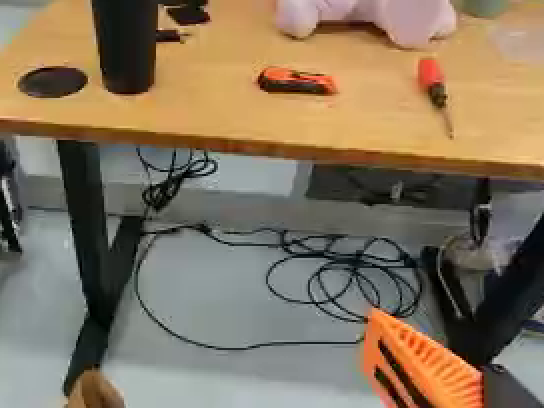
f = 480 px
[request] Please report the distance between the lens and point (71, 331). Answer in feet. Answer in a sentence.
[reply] Point (71, 331) is at a depth of 3.6 ft.
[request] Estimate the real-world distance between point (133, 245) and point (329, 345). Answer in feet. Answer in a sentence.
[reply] The 3D distance between point (133, 245) and point (329, 345) comes to 1.9 ft.
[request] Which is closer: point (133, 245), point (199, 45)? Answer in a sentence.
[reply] For point (133, 245) versus point (199, 45), closer to the camera is point (199, 45).
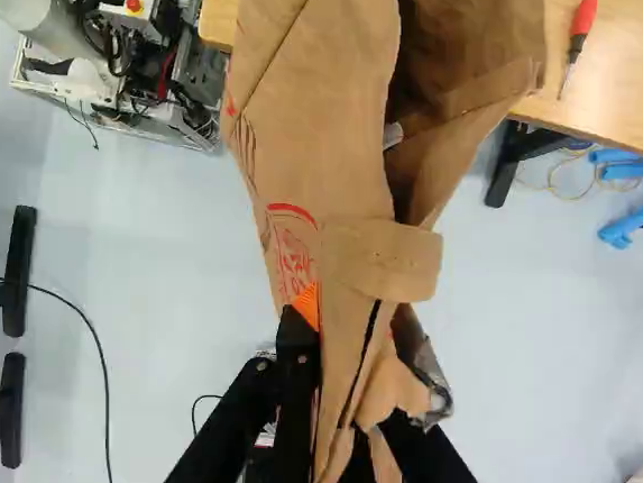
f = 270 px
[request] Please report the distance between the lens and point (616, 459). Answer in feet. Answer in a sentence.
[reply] Point (616, 459) is at a depth of 3.9 ft.
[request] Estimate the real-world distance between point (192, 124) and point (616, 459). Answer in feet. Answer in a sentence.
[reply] The 3D distance between point (192, 124) and point (616, 459) comes to 8.0 ft.
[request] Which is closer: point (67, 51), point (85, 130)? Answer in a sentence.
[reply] For point (67, 51) versus point (85, 130), closer to the camera is point (67, 51).
